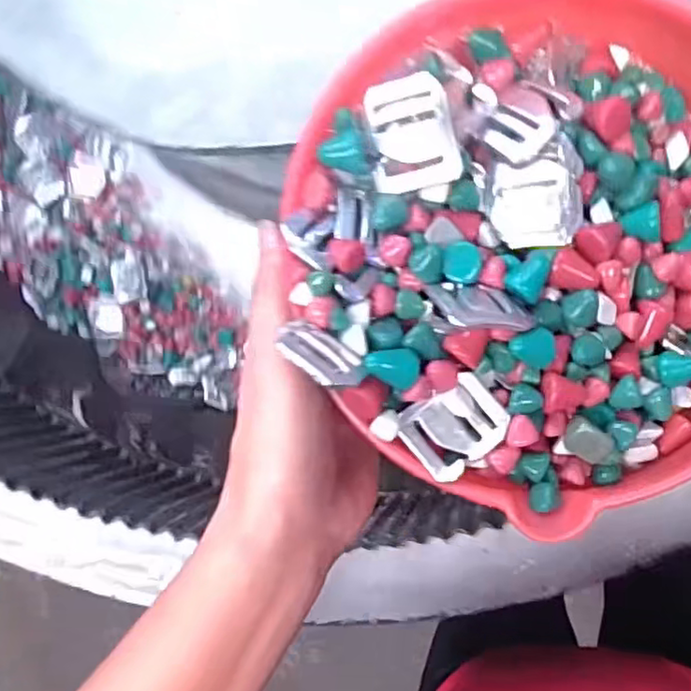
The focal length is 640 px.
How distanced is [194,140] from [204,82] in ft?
0.093

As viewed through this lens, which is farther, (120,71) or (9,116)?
(9,116)

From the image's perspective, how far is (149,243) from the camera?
2.150 ft

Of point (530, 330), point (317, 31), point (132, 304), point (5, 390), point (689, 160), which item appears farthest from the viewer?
point (132, 304)

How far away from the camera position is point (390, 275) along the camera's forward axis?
0.229 m

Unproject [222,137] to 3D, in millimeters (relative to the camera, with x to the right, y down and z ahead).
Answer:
(-56, -100, 362)

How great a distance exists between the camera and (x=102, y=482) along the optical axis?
45.8 cm

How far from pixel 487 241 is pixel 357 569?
21.2 centimetres

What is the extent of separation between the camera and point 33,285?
66.6cm

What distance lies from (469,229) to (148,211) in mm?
482

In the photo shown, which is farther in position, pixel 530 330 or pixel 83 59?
pixel 83 59

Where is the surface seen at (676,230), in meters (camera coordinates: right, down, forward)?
(0.123, -0.042, 0.225)

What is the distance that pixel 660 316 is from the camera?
217mm

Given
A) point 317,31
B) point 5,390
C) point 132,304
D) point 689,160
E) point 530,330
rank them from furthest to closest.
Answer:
point 132,304 → point 5,390 → point 317,31 → point 689,160 → point 530,330

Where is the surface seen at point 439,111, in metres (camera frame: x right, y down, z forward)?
(0.034, -0.074, 0.220)

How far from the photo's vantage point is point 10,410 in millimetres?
519

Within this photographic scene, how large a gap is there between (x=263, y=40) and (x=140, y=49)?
62 millimetres

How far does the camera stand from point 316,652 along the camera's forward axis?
4.703ft

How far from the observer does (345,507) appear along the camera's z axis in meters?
0.235

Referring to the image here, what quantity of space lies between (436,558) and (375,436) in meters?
0.165

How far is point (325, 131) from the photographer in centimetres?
23.3

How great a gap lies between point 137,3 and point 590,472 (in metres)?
0.321

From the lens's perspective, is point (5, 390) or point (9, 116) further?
point (9, 116)
